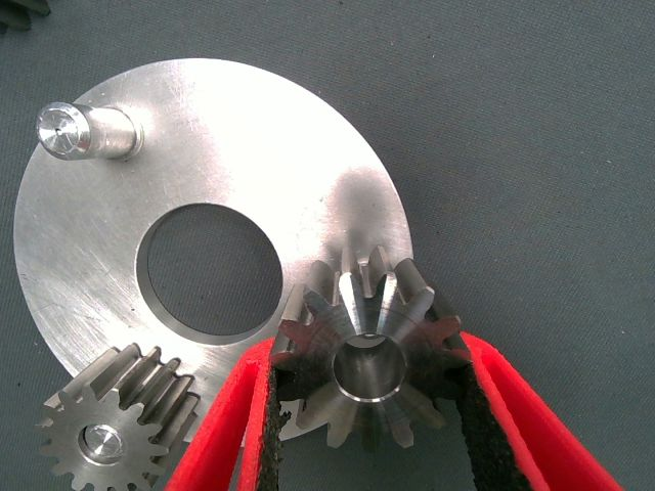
If you scatter-plot the objects' pixel coordinates on matplotlib's default y-up axes without inverting them, which of the bare pin located at (77, 134) or the seated gear located at (113, 435) is plotted lower? the bare pin
In which direction, right or left, would the bare pin located at (77, 134) travel across the frame if it were brought toward the middle? right
To get rid of the seated gear located at (113, 435) with a single half-width crop, which side should I cut away, right or left? left
